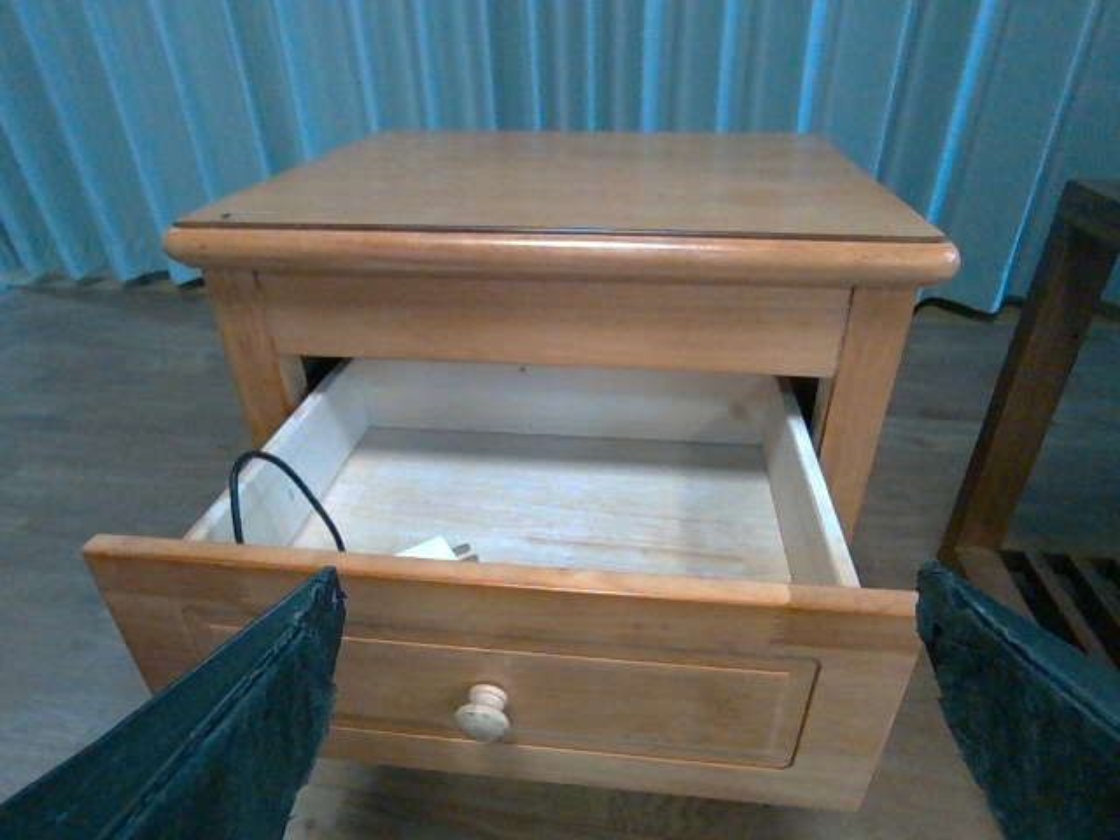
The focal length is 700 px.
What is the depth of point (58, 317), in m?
1.631
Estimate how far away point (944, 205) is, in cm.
144.4
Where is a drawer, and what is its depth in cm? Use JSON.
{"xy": [671, 620], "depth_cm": 28.8}
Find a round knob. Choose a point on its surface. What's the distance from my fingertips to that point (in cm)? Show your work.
Where the fingertips would meet: at (616, 585), depth ≈ 10.0 cm
Round knob: at (483, 721), depth ≈ 30.8 cm
Ahead = object depth - fingertip depth = 30.8 - 10.0 = 20.8 cm
Right of the fingertips ≈ -4.2 cm
Down from the fingertips ≈ 10.8 cm
Straight-line distance = √(ahead² + right² + down²) = √(20.8² + (-4.2)² + 10.8²) = 23.8 cm
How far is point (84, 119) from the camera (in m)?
1.647
